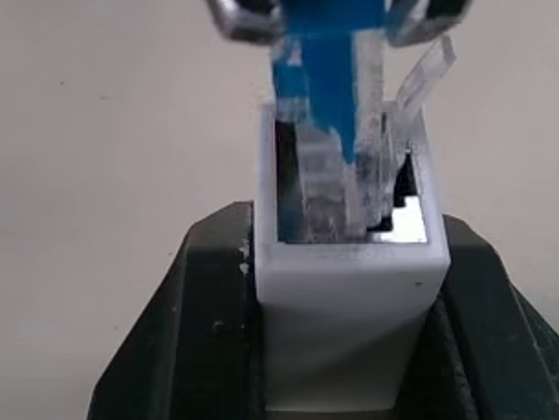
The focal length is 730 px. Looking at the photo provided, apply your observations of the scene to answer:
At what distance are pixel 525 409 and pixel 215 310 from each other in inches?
1.12

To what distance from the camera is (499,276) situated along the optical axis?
7.5 centimetres

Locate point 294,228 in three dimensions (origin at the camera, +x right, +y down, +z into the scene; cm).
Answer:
(0.1, 0.2, 7.0)

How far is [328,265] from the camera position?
6.8 cm

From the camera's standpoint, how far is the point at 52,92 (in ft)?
0.40

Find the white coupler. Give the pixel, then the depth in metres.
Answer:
[350,283], 0.069 metres

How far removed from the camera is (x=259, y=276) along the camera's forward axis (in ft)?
0.23

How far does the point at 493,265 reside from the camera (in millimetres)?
77

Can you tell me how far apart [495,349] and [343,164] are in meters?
0.02

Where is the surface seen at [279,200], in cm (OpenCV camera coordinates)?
(0.0, -0.1, 7.1)

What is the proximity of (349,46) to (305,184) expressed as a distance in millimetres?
14

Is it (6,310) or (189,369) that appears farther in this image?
(6,310)

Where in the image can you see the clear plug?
[345, 162]

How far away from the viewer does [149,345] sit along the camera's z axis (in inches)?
2.64

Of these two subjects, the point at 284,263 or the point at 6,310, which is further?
the point at 6,310

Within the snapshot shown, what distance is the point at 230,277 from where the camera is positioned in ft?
0.24

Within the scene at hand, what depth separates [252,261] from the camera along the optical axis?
75 mm
